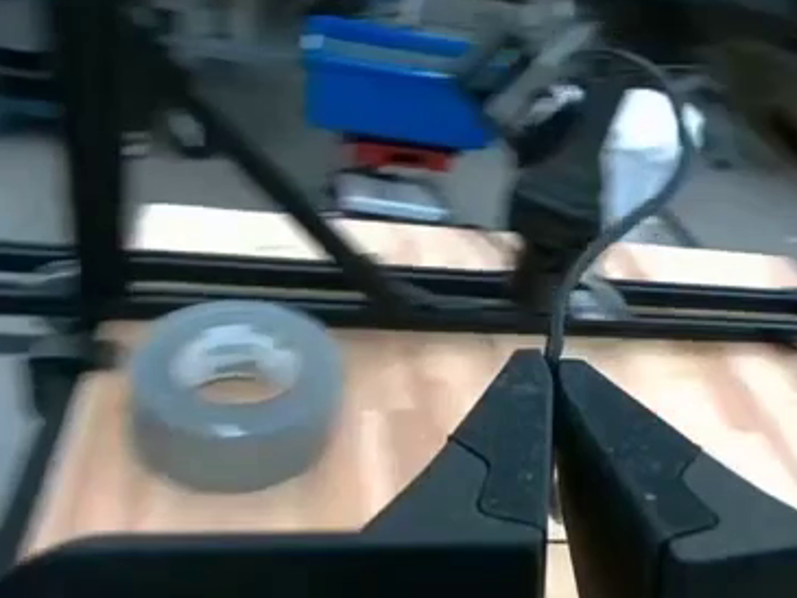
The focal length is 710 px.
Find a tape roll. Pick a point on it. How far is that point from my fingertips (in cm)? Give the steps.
Where the fingertips would meet: at (554, 384), depth ≈ 10.9 cm
Tape roll: at (228, 446), depth ≈ 41.1 cm
Forward = object depth - fingertip depth = 41.1 - 10.9 = 30.2 cm
Right of the fingertips ≈ -16.1 cm
Down from the fingertips ≈ 8.8 cm
Straight-line distance = √(forward² + right² + down²) = √(30.2² + (-16.1)² + 8.8²) = 35.3 cm
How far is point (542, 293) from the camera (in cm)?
63.4
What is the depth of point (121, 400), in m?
0.475
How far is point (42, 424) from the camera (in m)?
0.446
